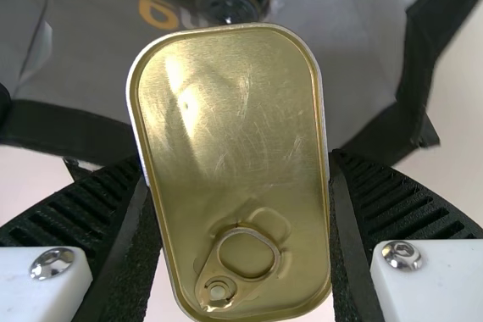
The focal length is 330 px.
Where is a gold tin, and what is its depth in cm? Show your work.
Position in the image: (224, 99)
Opposite edges: (149, 186), (327, 164)
Apparent size = sqrt((327 - 149)^2 + (186 - 164)^2) = 179 px
True size ≈ 5.4 cm
Distance = focal length * true size / apparent size = 330 * 5.4 / 179 = 10.0 cm
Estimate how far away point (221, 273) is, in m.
0.103
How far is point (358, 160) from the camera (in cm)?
10.8
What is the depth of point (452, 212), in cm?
7.9
